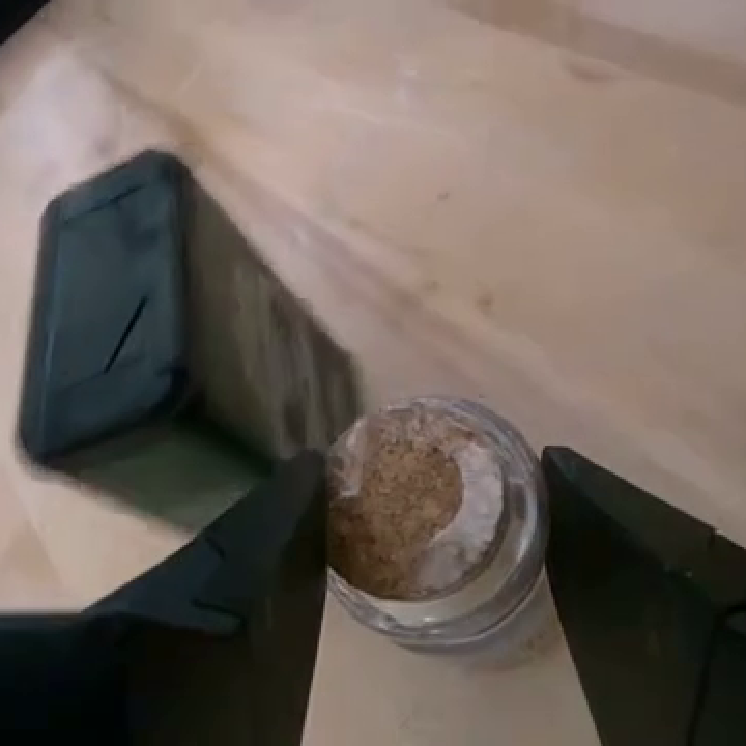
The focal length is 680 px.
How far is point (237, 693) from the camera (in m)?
0.057
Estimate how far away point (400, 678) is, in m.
0.145
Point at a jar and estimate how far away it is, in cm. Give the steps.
Location: (436, 566)
Opposite edges: (440, 398), (440, 651)
Span in pixels = 651 - 398 = 253 px
Actual span ~ 3.8 cm
Depth = focal length * actual span / span in pixels = 680 * 3.8 / 253 = 10.2 cm
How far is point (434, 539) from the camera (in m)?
0.095
